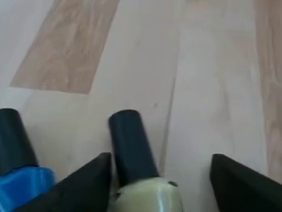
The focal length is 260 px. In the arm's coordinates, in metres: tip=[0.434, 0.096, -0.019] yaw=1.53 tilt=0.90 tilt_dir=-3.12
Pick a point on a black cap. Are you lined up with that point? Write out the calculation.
Black cap: pixel (134, 147)
Spot straight below the gripper: (163, 164)
Gap right in the image ~ -0.011 m
Gap up in the image ~ 0.001 m
Image right, in the arm's axes = (cos(yaw), sin(yaw)) = (cos(1.53), sin(1.53)) = (0.041, 0.999)
Image up, in the arm's axes = (-sin(yaw), cos(yaw)) = (-0.999, 0.041)
Move = gap right * image right + gap up * image up = -0.011 * (0.041, 0.999) + 0.001 * (-0.999, 0.041) = (-0.001, -0.011) m
Goal = tip + move = (0.434, 0.096) + (-0.001, -0.011) = (0.433, 0.085) m
Distance to move = sqrt((-0.001)**2 + (-0.011)**2) = 0.011 m
Lined up (within 0.02 m)? 0.011 < 0.02, so yes
